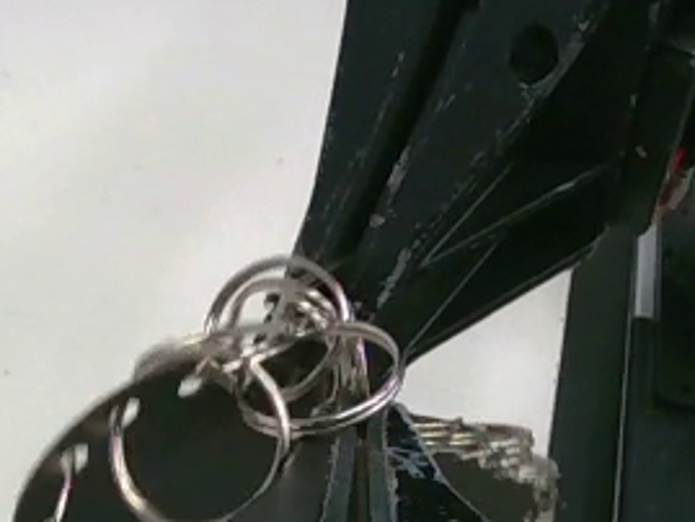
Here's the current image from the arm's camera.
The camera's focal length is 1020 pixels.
sensor-to-point (x=363, y=321) distance (m) ... 0.18
farthest of point (x=479, y=275) and point (x=205, y=86) ... point (x=205, y=86)
distant one of point (x=605, y=96), point (x=642, y=489) ... point (x=642, y=489)
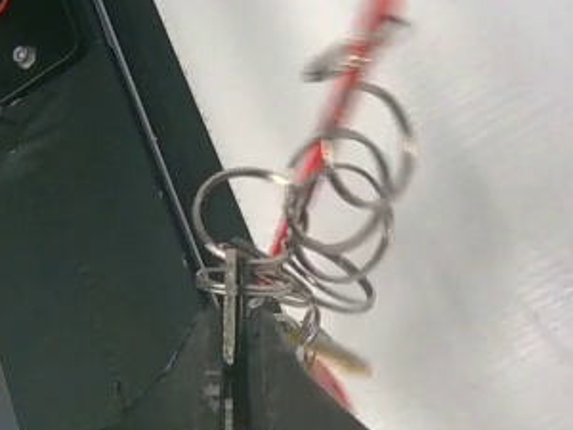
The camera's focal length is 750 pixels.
sensor-to-point (x=472, y=71) distance (m) ... 0.35
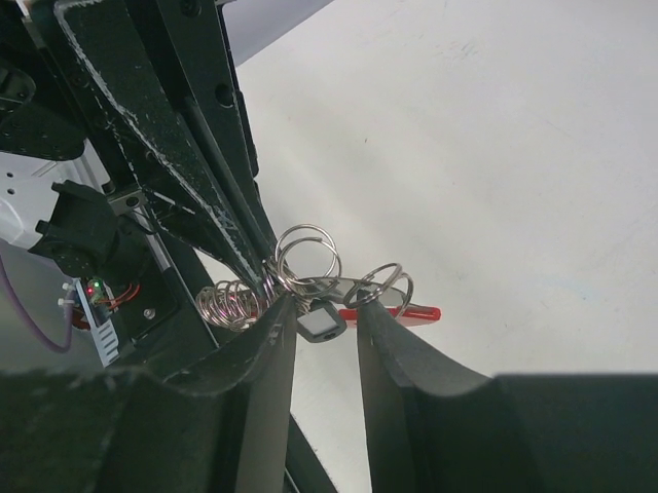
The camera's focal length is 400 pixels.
sensor-to-point (x=408, y=364) distance (m) ... 0.08
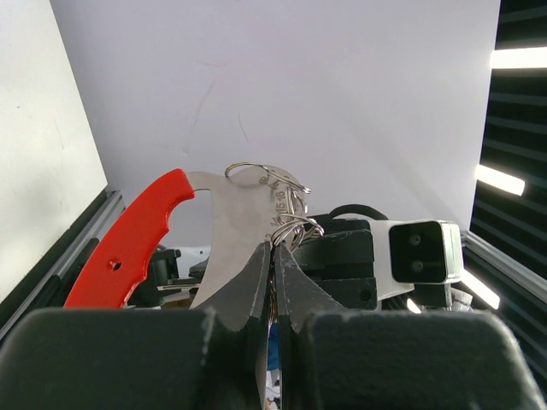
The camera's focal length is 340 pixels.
sensor-to-point (x=214, y=277) distance (m) ... 0.16
